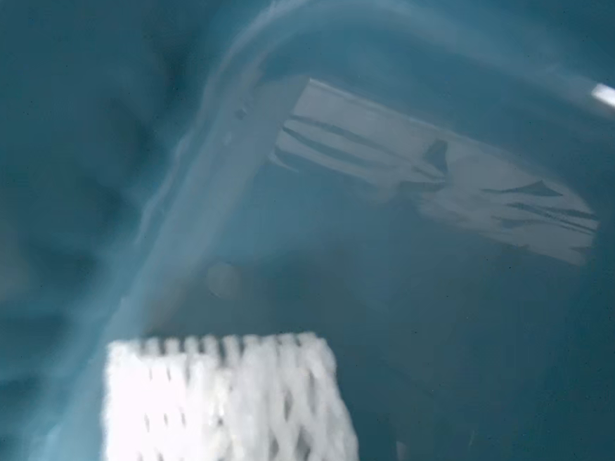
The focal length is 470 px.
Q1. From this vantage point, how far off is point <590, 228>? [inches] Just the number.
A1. 4.7

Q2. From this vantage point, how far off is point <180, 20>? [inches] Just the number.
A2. 3.5

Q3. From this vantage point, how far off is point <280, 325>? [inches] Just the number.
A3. 4.6

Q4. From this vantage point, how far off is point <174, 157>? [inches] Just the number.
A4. 4.3

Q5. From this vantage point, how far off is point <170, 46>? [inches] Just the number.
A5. 3.6

